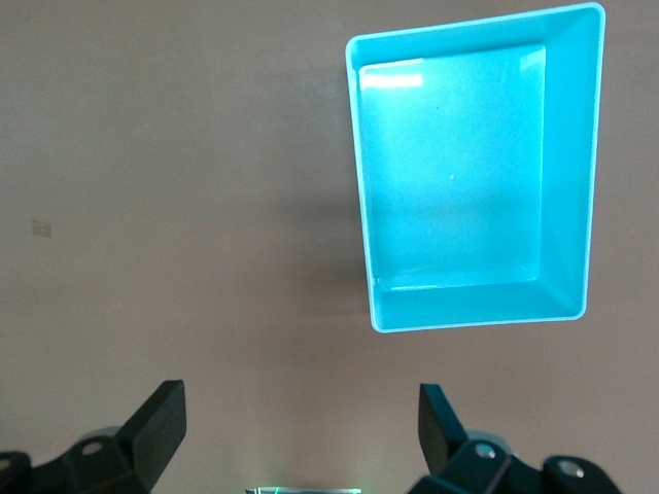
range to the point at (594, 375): 0.57 metres
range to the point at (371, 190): 0.52 metres
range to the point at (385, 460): 0.64 metres
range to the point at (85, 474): 0.10 metres
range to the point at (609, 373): 0.57 metres
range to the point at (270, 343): 0.60 metres
